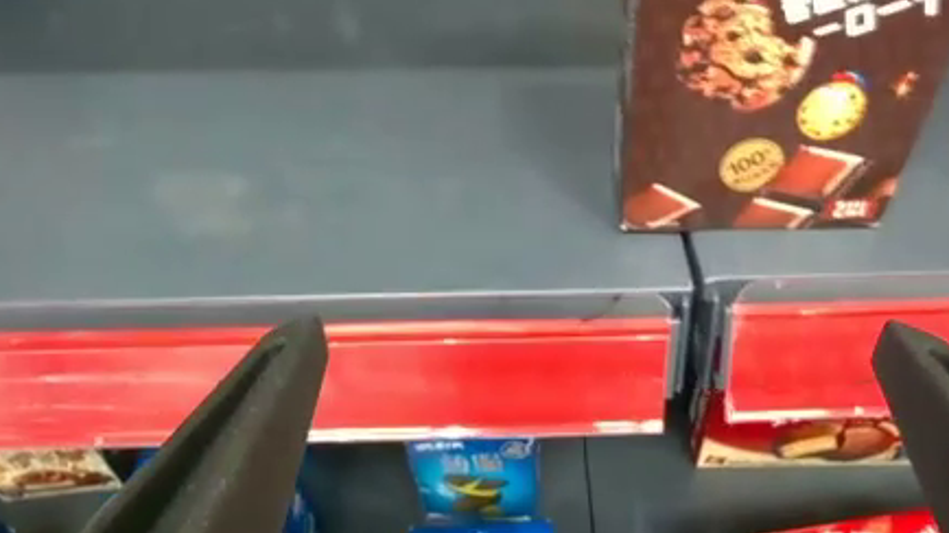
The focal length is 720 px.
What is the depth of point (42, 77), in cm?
30.9
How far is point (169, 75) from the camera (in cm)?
31.2
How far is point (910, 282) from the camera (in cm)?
22.6
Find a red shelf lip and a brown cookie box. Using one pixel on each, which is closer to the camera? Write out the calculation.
Red shelf lip: pixel (506, 376), depth ≈ 22.7 cm
Brown cookie box: pixel (788, 60), depth ≈ 19.4 cm
Compare the depths: 19.4 < 22.7
Answer: brown cookie box
